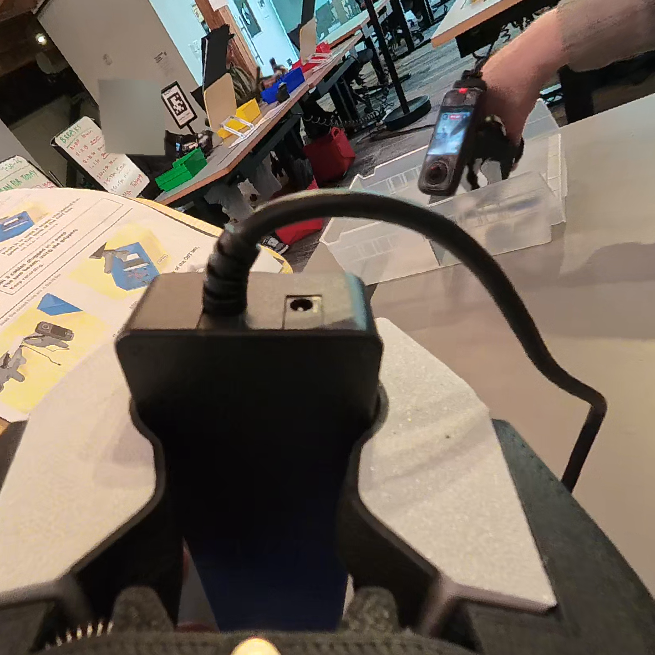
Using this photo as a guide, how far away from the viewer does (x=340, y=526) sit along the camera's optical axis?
7.5 cm

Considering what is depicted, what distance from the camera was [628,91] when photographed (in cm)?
245.8

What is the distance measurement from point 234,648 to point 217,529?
5.9 cm

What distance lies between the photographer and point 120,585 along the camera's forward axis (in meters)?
0.061

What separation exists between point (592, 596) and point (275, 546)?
6.6cm

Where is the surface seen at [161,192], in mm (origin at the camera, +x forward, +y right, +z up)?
(2883, -1128, 887)

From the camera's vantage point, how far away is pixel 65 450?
73 mm

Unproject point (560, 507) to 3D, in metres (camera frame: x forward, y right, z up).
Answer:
(0.076, 0.036, -0.029)

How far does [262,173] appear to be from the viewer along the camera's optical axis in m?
3.212

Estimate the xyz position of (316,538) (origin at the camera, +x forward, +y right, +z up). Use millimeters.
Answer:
(105, -4, -51)

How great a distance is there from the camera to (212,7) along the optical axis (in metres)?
4.065

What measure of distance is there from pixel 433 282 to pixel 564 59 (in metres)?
0.264

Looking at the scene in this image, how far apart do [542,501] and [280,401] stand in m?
0.046

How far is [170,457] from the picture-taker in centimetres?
9.0

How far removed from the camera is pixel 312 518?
102 millimetres

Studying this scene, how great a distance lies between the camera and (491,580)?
6.3 cm
